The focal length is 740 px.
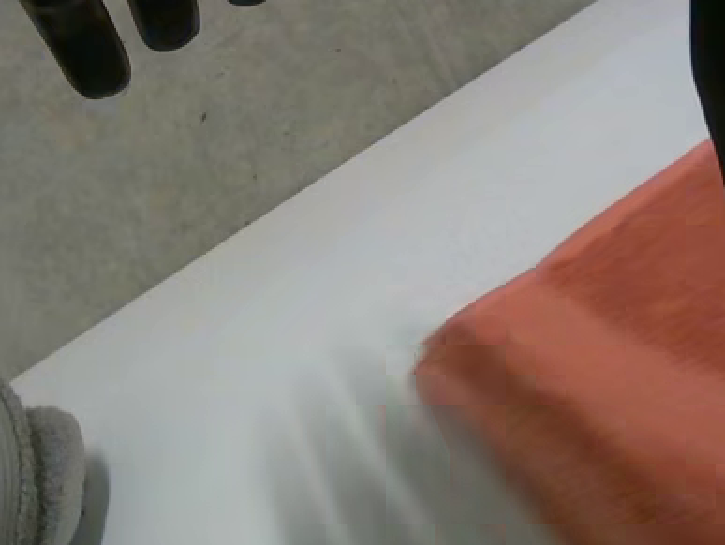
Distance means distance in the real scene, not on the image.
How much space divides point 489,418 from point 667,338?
0.07 meters

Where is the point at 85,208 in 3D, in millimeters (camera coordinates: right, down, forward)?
(-232, -54, 624)

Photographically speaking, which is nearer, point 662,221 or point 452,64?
point 662,221

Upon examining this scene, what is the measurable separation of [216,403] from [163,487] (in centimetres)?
5.6

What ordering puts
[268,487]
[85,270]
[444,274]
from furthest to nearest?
1. [85,270]
2. [444,274]
3. [268,487]

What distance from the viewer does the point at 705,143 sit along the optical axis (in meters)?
0.33

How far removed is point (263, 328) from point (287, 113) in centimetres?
27.7

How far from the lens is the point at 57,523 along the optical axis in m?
0.30

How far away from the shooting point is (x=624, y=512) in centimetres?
20.3

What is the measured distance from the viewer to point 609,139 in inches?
15.56

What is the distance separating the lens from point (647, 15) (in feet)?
1.82

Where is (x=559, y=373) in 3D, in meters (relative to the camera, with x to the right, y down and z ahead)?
(0.070, 0.036, 0.258)

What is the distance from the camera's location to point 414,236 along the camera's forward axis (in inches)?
16.87

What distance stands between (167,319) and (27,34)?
252mm

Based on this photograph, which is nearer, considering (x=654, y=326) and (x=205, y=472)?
(x=654, y=326)

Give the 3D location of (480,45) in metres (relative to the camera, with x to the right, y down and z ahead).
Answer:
(0.110, -0.211, 0.678)

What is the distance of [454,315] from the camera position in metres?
0.32

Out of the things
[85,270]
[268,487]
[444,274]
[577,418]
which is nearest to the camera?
[577,418]

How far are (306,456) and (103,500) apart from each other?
119mm

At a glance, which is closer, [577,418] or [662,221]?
[577,418]

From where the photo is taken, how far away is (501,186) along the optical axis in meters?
0.42

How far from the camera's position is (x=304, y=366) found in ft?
1.19

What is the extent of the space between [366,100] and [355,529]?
481 mm
